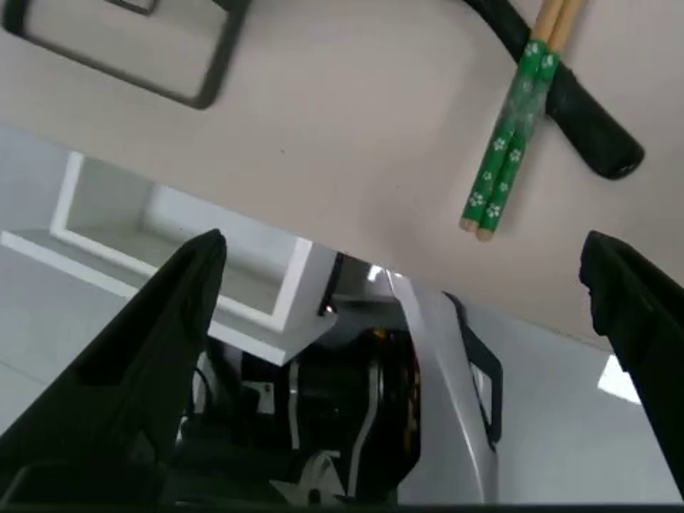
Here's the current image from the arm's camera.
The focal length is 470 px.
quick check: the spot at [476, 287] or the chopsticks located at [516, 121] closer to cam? The chopsticks located at [516, 121]
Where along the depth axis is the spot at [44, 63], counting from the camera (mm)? 242 mm
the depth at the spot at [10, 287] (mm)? 1239 mm
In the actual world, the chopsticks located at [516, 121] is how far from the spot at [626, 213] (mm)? 68 mm
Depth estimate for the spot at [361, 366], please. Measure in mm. 846 mm
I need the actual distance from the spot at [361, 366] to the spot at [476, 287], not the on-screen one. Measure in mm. 672 mm
